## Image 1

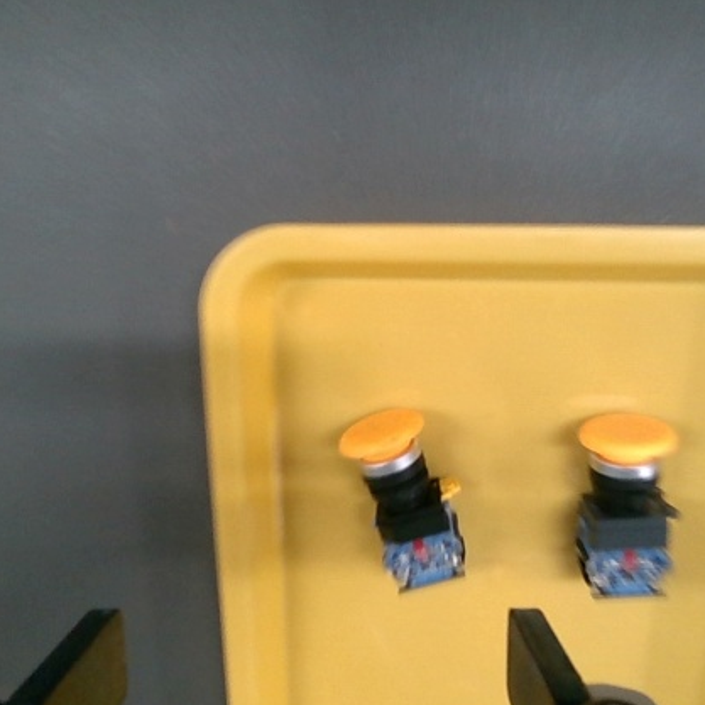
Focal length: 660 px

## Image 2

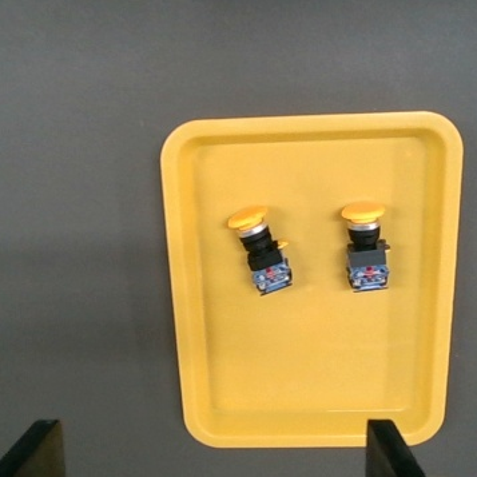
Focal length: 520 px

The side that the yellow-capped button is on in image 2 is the right.
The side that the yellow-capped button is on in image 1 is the right.
